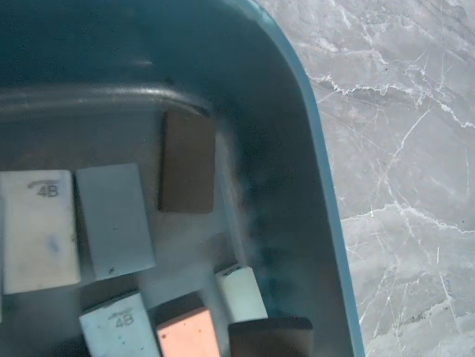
[request] Of two statements, 'the white sleeved eraser seen at (x=35, y=192) is left of the centre' and 'the white sleeved eraser seen at (x=35, y=192) is right of the centre', which is false, the second or the first?
[reply] the second
[request] After mirroring the image horizontally, which of the two has the smaller x coordinate, the white sleeved eraser seen at (x=35, y=192) or the pale blue-grey eraser seen at (x=110, y=188)?
[reply] the pale blue-grey eraser
[request] If you cut out the dark eraser seen at (x=187, y=153) and the pale blue-grey eraser seen at (x=110, y=188) and pasted them in a row reversing their left-to-right order, which would be leftmost, the pale blue-grey eraser seen at (x=110, y=188) or the dark eraser seen at (x=187, y=153)?
[reply] the dark eraser
